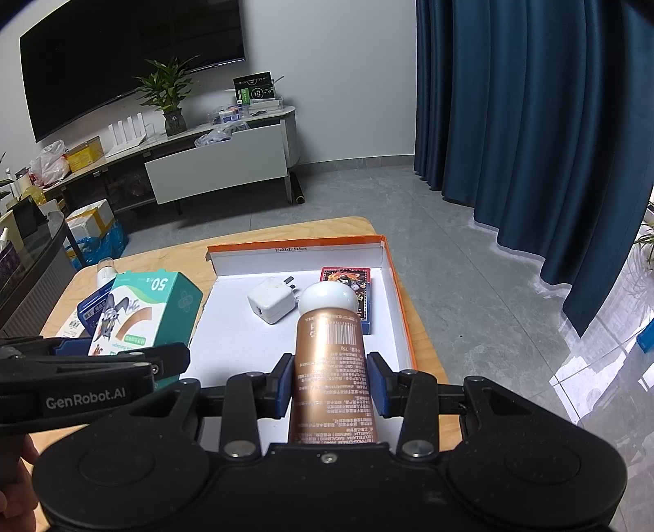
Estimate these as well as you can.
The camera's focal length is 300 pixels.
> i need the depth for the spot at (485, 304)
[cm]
Roughly 84.7 cm.
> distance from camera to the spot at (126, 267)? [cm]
45.6 cm or so.
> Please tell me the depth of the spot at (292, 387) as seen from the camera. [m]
0.124 m or so.
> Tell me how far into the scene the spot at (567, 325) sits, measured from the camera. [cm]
Estimated at 73.6 cm.
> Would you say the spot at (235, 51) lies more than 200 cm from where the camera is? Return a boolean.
false
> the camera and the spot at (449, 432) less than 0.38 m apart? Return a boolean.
true
